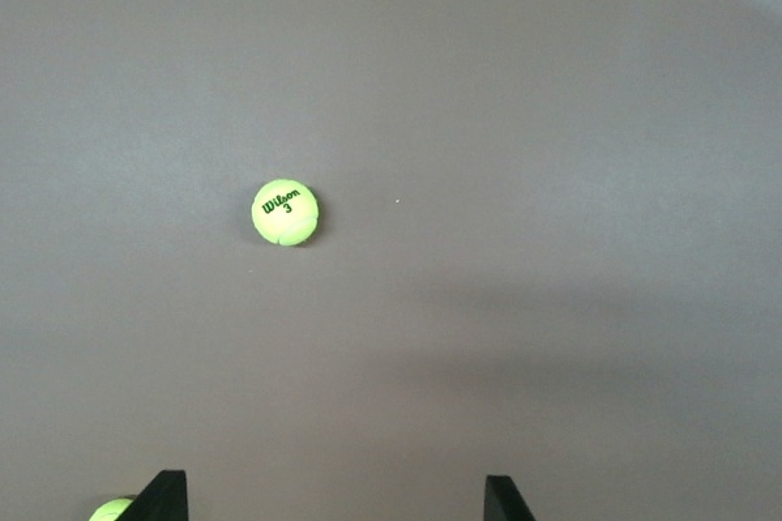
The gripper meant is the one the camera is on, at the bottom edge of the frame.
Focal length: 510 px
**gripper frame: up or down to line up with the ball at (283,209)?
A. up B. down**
A

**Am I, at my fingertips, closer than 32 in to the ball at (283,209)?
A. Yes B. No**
A

